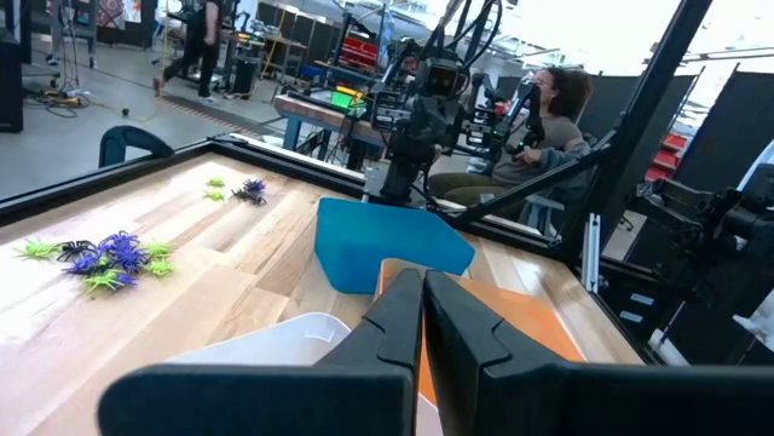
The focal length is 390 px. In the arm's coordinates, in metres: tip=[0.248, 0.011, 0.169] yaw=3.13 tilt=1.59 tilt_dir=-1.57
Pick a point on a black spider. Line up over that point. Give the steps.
Black spider: pixel (76, 248)
Spot straight below the gripper: below the image
Gap right in the image ≈ -0.274 m
Gap up in the image ≈ 0.243 m
Image right, in the arm's axes = (cos(yaw), sin(yaw)) = (cos(3.13), sin(3.13)) = (-1.000, 0.012)
Image up, in the arm's axes = (-sin(yaw), cos(yaw)) = (-0.012, -1.000)
Move = gap right × image right + gap up × image up = -0.274 × (-1.000, 0.012) + 0.243 × (-0.012, -1.000) = (0.271, -0.246) m
Goal = tip + move = (0.248, 0.011) + (0.271, -0.246) = (0.519, -0.235) m
Length of the move = √(0.271² + (-0.246)²) = 0.366 m
Already lined up (within 0.02 m)? 0.366 ≥ 0.02, so no
